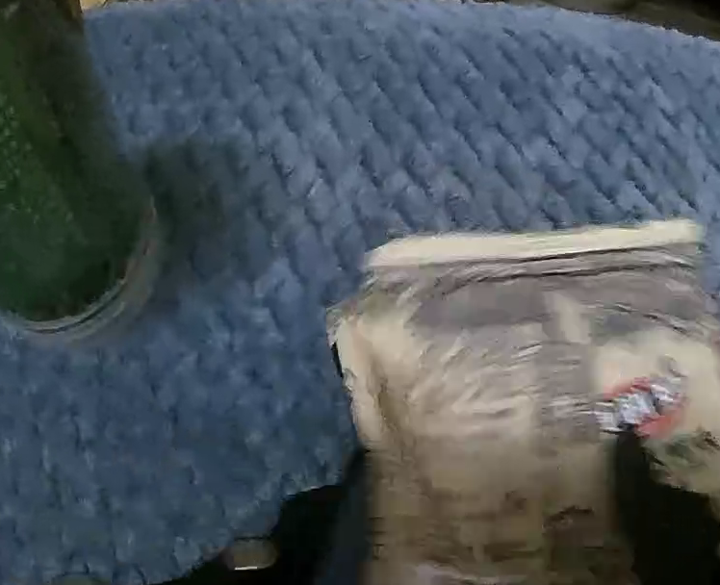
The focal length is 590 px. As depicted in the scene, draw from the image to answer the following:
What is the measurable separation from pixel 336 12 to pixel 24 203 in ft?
0.562

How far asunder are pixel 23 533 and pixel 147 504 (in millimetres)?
35

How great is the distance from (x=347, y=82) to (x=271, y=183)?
0.054 meters

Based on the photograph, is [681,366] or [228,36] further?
[228,36]

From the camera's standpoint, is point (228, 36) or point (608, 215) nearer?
point (608, 215)

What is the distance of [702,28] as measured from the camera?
60.9 cm

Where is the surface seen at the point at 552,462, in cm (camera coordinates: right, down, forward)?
(3.8, 3.4, 11.2)

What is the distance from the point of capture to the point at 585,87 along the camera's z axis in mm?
203

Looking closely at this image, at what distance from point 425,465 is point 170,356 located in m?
0.072

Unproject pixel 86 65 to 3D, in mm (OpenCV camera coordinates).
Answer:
(-64, -49, 117)

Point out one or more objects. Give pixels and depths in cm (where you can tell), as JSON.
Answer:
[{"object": "blue quilted table cover", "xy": [398, 118], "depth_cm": 19.5}, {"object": "clear plastic packet", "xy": [525, 445]}]

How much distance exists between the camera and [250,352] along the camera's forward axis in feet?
0.483

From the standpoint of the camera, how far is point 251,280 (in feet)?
0.530

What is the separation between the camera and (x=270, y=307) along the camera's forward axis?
155 millimetres

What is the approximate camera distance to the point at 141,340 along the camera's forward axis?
0.495 ft

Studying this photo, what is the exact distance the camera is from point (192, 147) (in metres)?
0.194

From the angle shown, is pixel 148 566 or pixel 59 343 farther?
pixel 59 343

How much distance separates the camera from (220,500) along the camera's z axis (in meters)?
0.123
